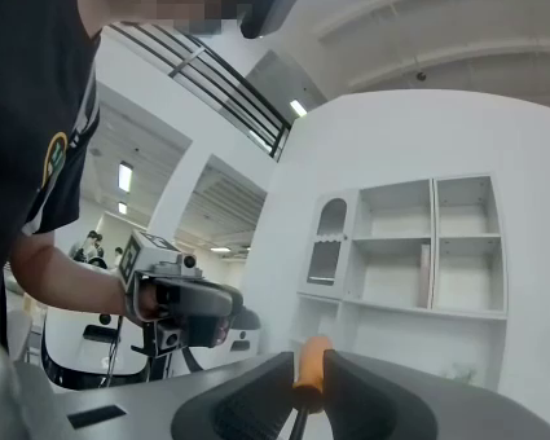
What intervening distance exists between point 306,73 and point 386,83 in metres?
1.862

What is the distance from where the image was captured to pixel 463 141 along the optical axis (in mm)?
930

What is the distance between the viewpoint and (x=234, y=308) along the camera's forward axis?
0.653 ft

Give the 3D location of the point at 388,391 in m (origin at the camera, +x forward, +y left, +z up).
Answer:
(0.046, -0.039, -0.061)

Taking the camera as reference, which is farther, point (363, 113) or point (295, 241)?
point (363, 113)

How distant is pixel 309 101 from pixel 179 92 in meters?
3.332

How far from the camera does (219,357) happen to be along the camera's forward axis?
0.976 m

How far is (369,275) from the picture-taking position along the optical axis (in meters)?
1.029

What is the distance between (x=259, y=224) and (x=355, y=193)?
1.231 m

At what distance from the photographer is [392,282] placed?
909 mm

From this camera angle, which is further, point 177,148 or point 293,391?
point 177,148

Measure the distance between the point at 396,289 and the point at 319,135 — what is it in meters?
1.878

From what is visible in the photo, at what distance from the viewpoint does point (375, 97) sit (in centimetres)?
182.8

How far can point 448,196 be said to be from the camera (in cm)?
80.2

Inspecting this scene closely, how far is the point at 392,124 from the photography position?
1.458 meters

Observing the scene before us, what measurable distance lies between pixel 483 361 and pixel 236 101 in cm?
315.3

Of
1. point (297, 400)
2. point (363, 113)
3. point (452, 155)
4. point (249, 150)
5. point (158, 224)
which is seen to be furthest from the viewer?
point (249, 150)

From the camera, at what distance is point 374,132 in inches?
61.62

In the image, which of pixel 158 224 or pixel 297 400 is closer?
pixel 297 400

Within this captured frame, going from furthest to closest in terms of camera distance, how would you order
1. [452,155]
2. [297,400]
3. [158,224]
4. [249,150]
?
[249,150], [158,224], [452,155], [297,400]

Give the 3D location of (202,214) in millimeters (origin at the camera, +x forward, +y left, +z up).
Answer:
(4025, 1469, 138)

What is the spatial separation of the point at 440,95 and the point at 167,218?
2.547 m

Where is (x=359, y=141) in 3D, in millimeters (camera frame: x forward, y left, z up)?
(1643, -728, 733)
